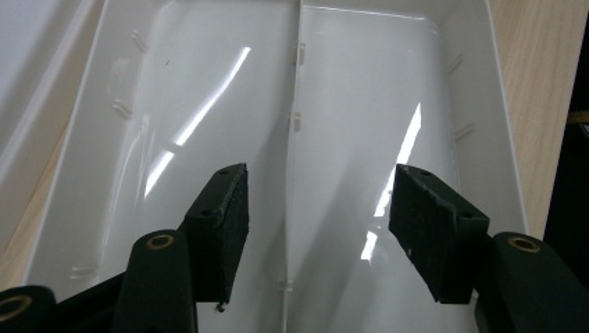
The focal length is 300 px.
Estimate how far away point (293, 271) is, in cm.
13.6
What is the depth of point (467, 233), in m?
0.070
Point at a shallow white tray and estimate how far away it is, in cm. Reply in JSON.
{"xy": [320, 90], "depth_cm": 16.2}
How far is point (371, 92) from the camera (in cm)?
16.3
